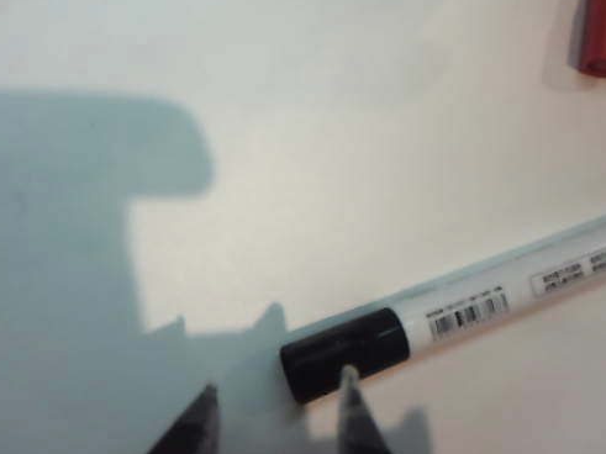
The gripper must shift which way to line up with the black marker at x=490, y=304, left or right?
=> right
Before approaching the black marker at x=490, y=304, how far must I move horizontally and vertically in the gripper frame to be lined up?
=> right 0.051 m / down 0.023 m
